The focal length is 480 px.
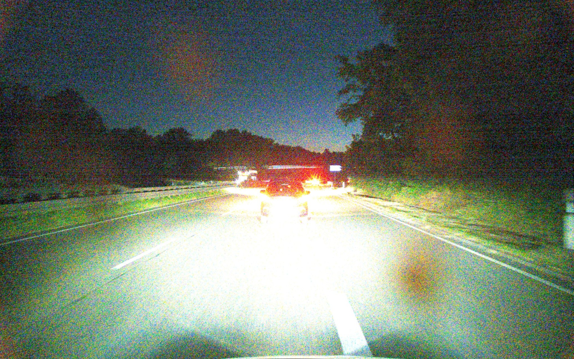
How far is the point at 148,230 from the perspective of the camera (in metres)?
14.3

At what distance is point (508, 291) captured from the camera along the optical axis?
268 inches

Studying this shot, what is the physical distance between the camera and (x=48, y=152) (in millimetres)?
57197

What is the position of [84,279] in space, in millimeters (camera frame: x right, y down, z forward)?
(-3162, 1504, 7377)

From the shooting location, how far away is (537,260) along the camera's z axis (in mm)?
8790

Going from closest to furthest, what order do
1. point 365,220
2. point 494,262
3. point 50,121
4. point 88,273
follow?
point 88,273, point 494,262, point 365,220, point 50,121

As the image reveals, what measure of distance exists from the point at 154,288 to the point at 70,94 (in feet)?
230

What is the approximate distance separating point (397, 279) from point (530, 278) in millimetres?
2135

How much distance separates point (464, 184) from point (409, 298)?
1862 centimetres

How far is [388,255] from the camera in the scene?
9.98m

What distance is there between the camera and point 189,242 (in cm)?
1154

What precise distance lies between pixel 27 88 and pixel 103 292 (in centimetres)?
6087

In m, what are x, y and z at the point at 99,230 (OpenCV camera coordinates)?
(-5.63, 1.49, 14.14)

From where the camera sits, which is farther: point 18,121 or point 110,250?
point 18,121

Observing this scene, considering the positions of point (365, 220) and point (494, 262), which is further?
point (365, 220)

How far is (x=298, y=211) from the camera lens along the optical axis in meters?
15.3

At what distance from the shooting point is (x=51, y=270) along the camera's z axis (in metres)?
7.94

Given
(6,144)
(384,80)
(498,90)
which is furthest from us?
(6,144)

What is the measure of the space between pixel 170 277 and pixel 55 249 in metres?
4.10

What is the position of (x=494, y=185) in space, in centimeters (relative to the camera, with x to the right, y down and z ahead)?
(813, 34, 1935)

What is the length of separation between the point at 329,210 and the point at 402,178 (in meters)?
10.1

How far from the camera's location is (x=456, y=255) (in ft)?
33.1

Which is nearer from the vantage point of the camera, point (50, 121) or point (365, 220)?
point (365, 220)
